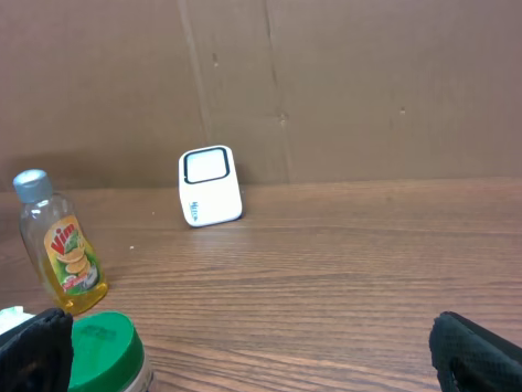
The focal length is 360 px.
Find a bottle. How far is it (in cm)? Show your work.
Position in the image: (61, 252)
Edges: (23, 171), (87, 309)
Size in the image = sqrt((87 - 23)^2 + (309 - 171)^2) = 152 px
Real size ≈ 16.5 cm
Distance = focal length * real size / size in the image = 360 * 16.5 / 152 = 39.1 cm
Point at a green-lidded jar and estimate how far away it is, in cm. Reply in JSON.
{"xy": [113, 373], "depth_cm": 22.6}
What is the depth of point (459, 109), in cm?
52.1
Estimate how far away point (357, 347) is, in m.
0.31
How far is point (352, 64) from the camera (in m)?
0.54
